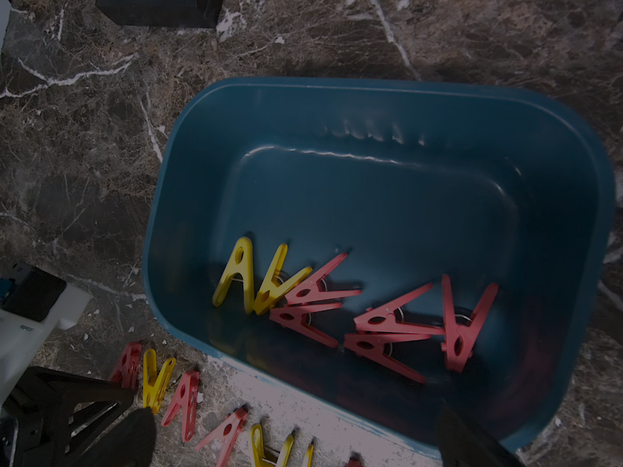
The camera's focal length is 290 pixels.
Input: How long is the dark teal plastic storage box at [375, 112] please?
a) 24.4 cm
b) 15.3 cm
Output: a)
